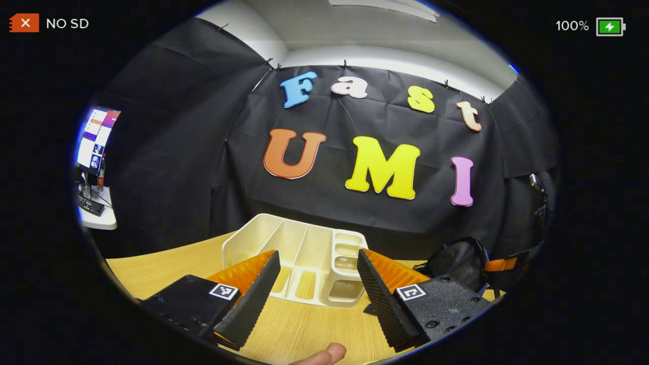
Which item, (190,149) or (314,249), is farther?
(190,149)

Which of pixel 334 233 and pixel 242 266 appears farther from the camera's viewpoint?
pixel 334 233

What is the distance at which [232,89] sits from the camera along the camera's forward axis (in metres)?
0.693

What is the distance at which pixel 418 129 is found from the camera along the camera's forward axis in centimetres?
70.2

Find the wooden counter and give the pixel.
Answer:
(151, 261)

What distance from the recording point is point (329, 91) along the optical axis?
81.9 cm

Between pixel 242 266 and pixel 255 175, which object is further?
pixel 255 175

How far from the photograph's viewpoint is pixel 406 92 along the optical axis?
73.3cm

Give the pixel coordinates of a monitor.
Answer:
[95,139]

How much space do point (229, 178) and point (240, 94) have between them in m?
0.618

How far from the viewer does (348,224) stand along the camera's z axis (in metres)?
0.680

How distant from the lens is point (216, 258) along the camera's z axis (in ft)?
1.149

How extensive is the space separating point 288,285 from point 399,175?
2.191 feet

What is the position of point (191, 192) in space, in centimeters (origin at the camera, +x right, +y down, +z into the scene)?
(-66.4, 4.3, 60.3)

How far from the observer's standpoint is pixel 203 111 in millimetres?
570

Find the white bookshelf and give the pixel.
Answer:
(299,253)

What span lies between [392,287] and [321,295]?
0.983 feet

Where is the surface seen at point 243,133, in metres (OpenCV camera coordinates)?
(-0.456, -0.333, 0.784)

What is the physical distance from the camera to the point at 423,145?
686mm

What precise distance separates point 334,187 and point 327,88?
69.9 centimetres
